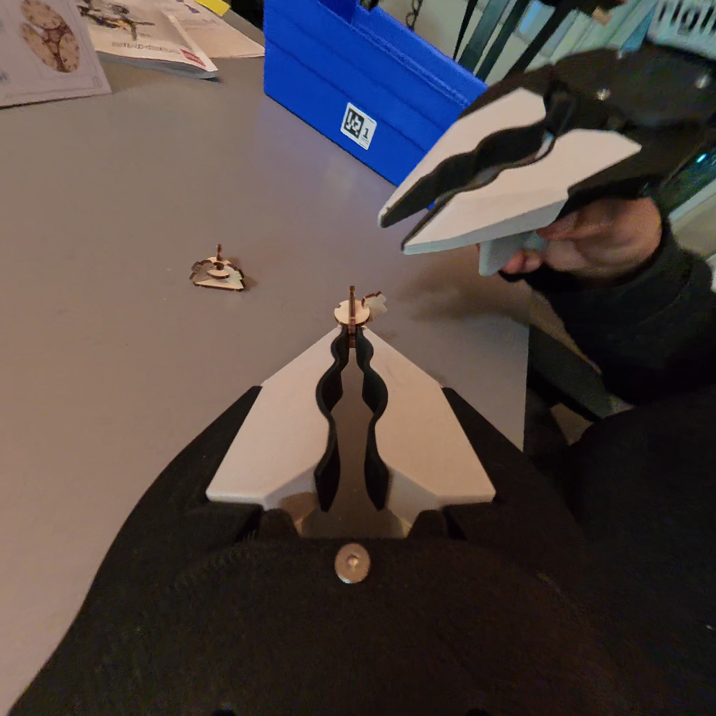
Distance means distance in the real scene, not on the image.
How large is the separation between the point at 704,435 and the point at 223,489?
277 millimetres

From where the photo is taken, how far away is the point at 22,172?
188 millimetres

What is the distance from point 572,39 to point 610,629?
587.4 centimetres

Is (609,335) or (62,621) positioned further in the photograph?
(609,335)

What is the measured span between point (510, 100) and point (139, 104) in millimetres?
313

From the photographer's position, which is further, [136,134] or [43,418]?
[136,134]

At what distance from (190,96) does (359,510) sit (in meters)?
0.418

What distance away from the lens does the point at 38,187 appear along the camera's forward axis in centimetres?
18.7

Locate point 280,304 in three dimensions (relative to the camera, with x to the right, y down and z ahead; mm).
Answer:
(-55, -38, 211)

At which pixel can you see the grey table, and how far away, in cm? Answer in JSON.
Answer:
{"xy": [116, 174], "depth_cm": 21.6}

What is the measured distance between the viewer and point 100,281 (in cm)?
17.0

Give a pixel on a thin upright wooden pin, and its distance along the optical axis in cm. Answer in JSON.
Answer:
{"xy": [351, 306], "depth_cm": 14.0}

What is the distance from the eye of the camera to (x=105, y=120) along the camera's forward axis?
0.241 metres

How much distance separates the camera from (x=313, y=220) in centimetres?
27.7

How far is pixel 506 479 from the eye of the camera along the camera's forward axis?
0.068 meters

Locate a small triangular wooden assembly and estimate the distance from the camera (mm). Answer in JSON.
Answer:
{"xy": [219, 271], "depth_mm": 191}

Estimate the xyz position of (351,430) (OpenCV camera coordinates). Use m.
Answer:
(-0.004, 0.044, 0.180)

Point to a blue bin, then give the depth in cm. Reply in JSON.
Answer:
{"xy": [348, 69], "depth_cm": 31.5}

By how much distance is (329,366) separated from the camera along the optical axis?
0.341ft

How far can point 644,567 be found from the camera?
6.48 inches

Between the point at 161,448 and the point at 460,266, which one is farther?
the point at 460,266
